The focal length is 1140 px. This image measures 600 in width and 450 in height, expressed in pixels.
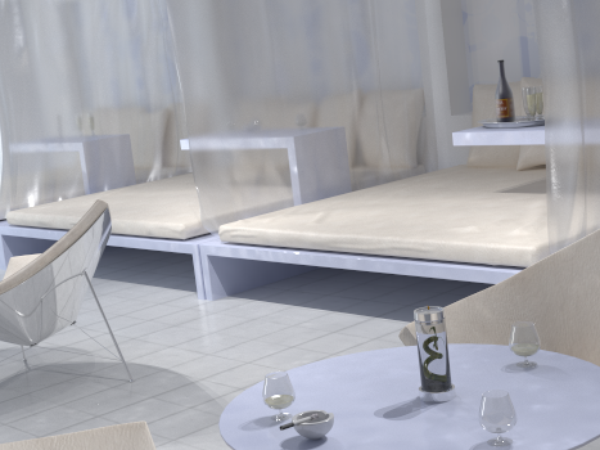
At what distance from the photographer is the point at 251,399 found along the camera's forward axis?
2.50m

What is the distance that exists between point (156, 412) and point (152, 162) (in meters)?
4.43

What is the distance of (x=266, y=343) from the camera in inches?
196

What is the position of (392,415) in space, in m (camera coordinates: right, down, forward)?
(0.18, 0.38, 2.30)

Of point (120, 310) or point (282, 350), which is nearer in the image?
point (282, 350)

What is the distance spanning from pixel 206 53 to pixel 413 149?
5.64ft

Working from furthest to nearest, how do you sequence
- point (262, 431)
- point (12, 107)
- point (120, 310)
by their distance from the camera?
point (12, 107) → point (120, 310) → point (262, 431)

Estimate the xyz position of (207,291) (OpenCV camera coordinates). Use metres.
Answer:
(-0.49, 0.35, 5.96)

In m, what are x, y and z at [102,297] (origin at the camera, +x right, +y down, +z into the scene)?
(-1.11, 0.41, 6.34)

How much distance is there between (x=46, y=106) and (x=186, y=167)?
132 centimetres

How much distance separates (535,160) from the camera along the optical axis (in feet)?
21.2

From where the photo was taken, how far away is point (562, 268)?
342 centimetres

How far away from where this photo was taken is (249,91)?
241 inches

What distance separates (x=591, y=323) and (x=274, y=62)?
331 centimetres

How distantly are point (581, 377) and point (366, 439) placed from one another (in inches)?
20.5

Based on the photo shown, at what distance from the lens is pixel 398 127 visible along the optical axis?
697cm

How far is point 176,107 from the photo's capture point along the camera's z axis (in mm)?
8506

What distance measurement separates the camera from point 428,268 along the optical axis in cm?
481

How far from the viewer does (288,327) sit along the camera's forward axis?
5.24m

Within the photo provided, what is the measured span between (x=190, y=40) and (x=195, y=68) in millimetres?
148

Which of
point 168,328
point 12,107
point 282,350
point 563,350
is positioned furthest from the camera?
point 12,107

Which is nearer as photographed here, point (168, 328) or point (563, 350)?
point (563, 350)

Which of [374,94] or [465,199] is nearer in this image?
[465,199]
